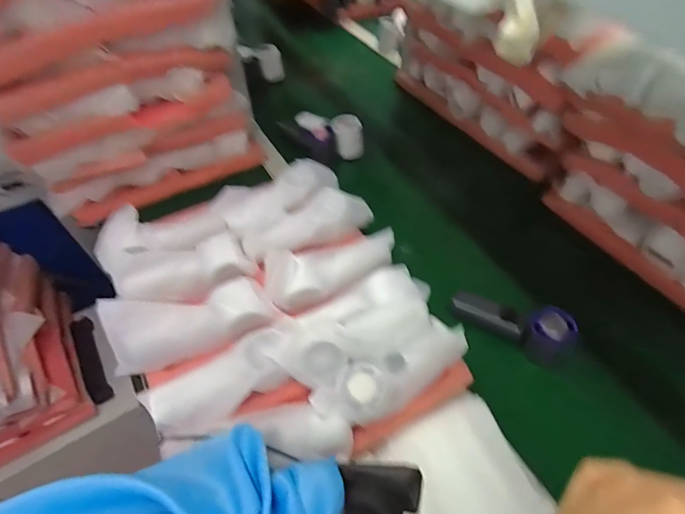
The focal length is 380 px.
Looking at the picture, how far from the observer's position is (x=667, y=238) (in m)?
0.556

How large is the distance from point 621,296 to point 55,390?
97.4 cm

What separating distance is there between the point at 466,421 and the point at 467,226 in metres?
0.568

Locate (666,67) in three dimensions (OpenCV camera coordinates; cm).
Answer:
(38.5, -22.5, 45.3)

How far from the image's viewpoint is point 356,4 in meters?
1.135

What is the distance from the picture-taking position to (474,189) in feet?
2.978

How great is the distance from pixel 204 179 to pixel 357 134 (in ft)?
0.984

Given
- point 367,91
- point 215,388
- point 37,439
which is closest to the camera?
point 215,388

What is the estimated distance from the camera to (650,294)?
560 mm

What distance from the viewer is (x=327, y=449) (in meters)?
0.383

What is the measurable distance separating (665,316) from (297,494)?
0.592 meters

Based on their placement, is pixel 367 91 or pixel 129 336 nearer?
pixel 129 336

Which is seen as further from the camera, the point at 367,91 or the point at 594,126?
the point at 367,91

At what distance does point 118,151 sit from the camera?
62.4 centimetres

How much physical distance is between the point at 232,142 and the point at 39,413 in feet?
1.952

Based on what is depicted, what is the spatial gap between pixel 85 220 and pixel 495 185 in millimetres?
801

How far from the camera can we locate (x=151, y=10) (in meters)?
0.541

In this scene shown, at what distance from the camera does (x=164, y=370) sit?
454 mm

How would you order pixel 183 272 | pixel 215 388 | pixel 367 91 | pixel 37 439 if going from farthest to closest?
pixel 367 91
pixel 37 439
pixel 183 272
pixel 215 388

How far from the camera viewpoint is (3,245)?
750 mm

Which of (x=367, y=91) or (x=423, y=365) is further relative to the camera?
(x=367, y=91)

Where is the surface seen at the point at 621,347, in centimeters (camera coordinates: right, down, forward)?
(42.9, 13.9, 58.0)

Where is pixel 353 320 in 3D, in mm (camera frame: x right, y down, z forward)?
(13, 74, 447)
